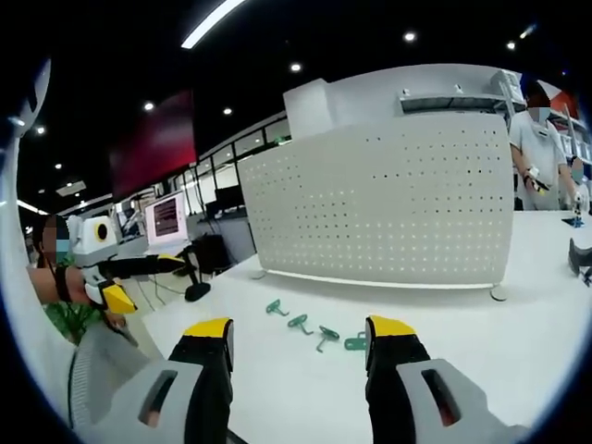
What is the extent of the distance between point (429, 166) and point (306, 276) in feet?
1.418

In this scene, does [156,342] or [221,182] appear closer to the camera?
[156,342]

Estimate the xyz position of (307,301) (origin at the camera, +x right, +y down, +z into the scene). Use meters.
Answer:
(0.020, 0.171, 0.441)

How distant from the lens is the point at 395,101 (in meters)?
2.020

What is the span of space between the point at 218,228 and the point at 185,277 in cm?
101.5

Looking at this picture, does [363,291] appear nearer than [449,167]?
No

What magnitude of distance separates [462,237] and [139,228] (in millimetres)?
4846

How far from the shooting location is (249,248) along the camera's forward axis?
2455 mm

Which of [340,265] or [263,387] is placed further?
[340,265]

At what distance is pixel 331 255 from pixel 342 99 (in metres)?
2.817

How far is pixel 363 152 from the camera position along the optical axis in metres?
0.365

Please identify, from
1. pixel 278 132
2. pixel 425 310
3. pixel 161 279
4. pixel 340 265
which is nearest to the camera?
pixel 425 310

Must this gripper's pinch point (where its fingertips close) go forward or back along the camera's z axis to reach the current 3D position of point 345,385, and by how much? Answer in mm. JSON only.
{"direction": "forward", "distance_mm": 76}

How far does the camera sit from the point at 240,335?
349mm

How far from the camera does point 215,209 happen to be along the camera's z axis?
2.833 m

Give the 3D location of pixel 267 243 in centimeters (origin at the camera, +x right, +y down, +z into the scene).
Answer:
(-9.7, 4.6, 59.8)

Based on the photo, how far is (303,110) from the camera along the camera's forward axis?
99.46 inches

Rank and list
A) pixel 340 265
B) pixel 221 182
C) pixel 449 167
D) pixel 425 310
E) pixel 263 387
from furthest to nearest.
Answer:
pixel 221 182
pixel 340 265
pixel 425 310
pixel 449 167
pixel 263 387

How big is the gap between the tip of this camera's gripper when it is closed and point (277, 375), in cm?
21.3

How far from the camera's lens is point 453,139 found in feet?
0.831

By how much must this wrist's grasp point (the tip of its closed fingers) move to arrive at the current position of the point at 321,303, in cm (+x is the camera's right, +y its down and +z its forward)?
(4.0, 11.5, 29.2)

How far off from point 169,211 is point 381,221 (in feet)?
2.832

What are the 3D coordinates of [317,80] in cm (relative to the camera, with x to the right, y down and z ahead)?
(27.6, -218.5, 227.7)

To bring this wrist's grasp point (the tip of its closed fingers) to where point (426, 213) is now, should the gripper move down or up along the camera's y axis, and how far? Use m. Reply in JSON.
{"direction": "up", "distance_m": 0.086}

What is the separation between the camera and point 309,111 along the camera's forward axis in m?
2.489

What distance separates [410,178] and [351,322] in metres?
0.304

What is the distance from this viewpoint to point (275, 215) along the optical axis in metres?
0.546
